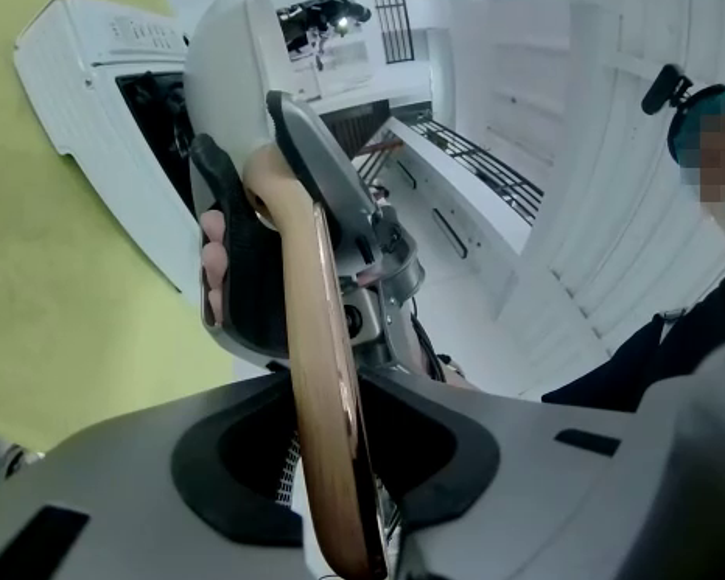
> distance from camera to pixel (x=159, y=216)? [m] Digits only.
0.158
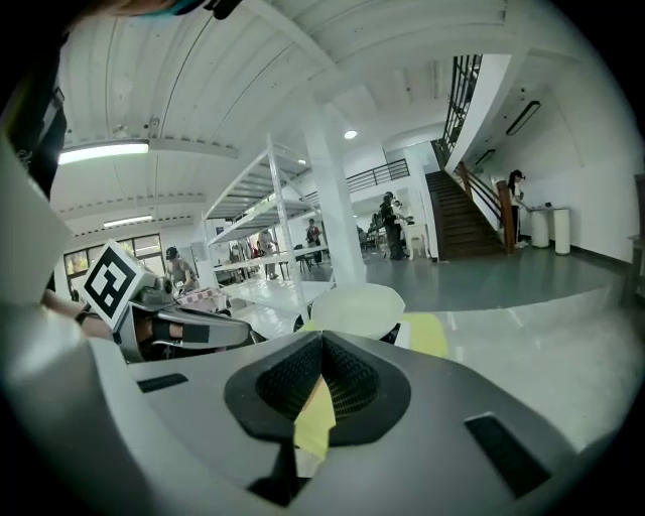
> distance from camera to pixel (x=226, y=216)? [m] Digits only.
2.226
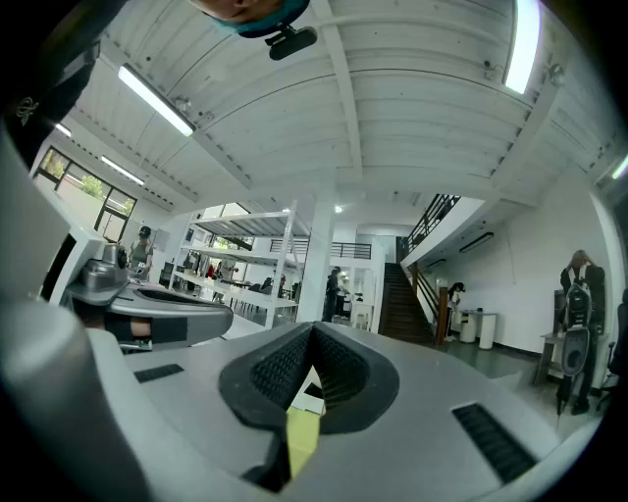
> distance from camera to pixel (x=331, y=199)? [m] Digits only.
1.760
